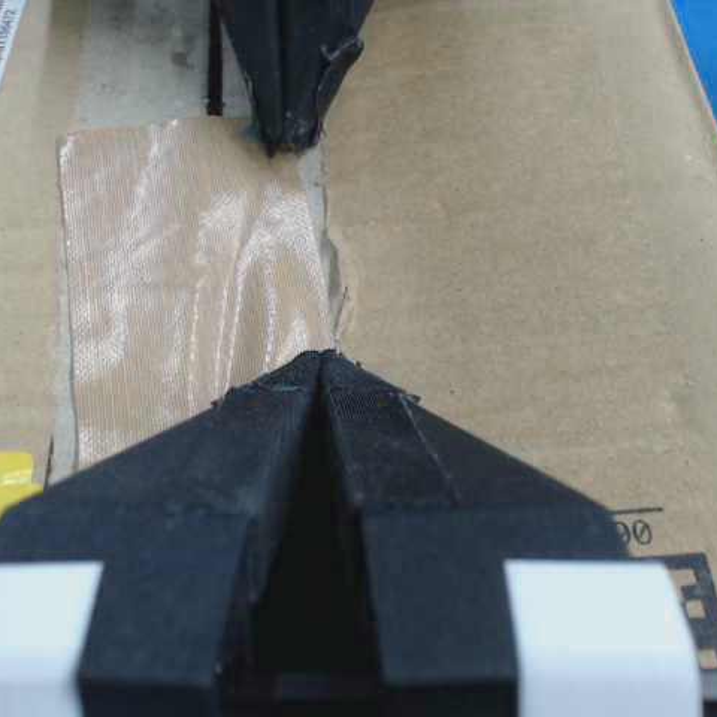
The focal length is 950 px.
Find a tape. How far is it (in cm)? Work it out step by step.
Pixel: (190, 275)
Opposite edges: (62, 297), (329, 283)
Span in the image = sqrt((329 - 62)**2 + (297 - 283)**2) = 267 px
Real span ~ 4.3 cm
Distance = focal length * real span / span in the image = 950 * 4.3 / 267 = 15.3 cm
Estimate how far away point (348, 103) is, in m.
0.170
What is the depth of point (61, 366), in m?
0.148
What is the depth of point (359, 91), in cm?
17.1
